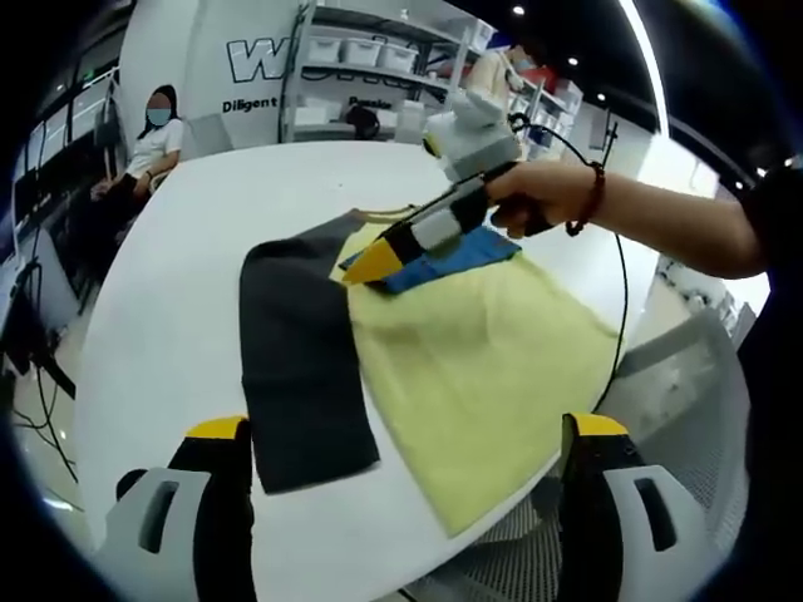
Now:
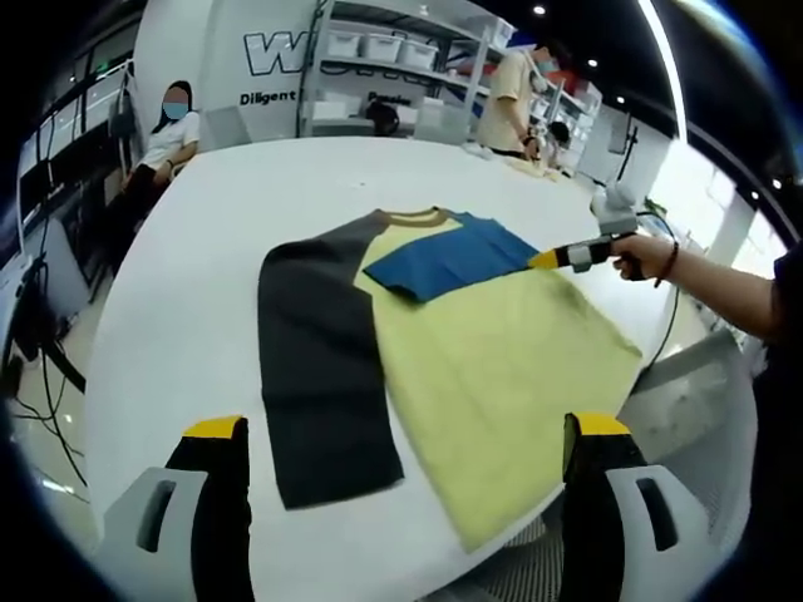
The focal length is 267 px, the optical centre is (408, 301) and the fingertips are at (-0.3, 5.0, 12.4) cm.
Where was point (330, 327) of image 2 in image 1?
[307, 319]
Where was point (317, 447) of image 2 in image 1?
[296, 432]
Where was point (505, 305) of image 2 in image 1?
[480, 294]
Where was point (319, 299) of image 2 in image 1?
[297, 293]
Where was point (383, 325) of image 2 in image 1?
[358, 316]
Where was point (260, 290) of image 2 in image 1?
[241, 287]
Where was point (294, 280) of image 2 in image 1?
[273, 276]
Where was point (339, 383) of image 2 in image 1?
[316, 371]
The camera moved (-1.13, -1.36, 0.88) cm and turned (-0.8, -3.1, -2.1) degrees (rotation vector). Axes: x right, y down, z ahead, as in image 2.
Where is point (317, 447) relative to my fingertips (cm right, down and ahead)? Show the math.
In image 1: (296, 432)
Lens distortion: too large to triangulate
Depth: about 16.0 cm
Right of the camera: about -6.4 cm
Down from the camera: about 10.3 cm
From the fingertips = (right, down, depth) - fingertips = (-6.4, 10.3, 16.0) - (-0.3, 5.0, 12.4) = (-6.1, 5.3, 3.6) cm
Between the fingers? no
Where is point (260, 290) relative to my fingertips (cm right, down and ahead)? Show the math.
In image 1: (241, 287)
Lens distortion: too large to triangulate
Depth: about 24.9 cm
Right of the camera: about -15.5 cm
Down from the camera: about -1.1 cm
From the fingertips = (right, down, depth) - fingertips = (-15.5, -1.1, 24.9) - (-0.3, 5.0, 12.4) = (-15.2, -6.1, 12.5) cm
Between the fingers? no
